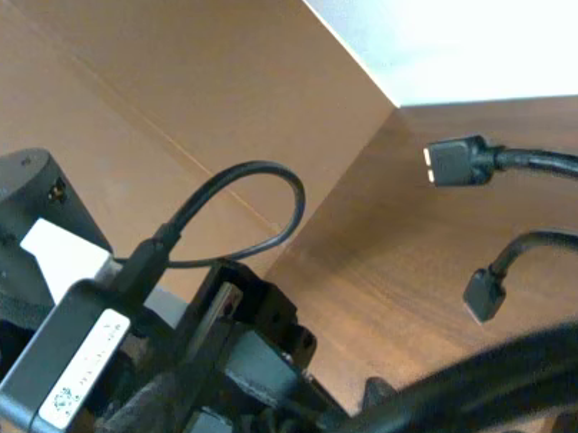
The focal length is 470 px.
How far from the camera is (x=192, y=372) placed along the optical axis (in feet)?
0.562

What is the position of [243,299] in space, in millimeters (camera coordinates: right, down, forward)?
(-20, 36, 203)

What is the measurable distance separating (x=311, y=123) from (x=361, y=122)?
0.125 meters

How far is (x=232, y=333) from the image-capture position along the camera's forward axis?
17.9cm

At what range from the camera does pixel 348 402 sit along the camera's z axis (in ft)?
2.117

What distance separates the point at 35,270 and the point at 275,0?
0.889 meters

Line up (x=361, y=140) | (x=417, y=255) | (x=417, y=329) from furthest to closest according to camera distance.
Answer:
(x=361, y=140), (x=417, y=255), (x=417, y=329)

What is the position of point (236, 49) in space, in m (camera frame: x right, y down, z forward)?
(-0.105, -0.334, 0.933)

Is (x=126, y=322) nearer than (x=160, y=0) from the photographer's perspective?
Yes

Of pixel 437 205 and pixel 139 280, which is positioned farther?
pixel 437 205

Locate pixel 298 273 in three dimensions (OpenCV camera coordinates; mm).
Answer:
(18, 118, 955)

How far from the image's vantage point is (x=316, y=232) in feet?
3.305

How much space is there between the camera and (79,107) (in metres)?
0.838

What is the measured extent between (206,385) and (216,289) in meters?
0.041

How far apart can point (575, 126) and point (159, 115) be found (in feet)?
2.286

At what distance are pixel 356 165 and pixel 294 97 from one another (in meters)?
0.209

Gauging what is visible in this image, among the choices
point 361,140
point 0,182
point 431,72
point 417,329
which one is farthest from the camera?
point 361,140

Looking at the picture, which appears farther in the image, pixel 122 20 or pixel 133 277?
pixel 122 20

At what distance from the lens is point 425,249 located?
0.733 m

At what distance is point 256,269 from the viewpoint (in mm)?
1033

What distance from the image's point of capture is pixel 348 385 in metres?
0.667

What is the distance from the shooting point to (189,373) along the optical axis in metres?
0.171

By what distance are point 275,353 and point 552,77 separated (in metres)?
0.728
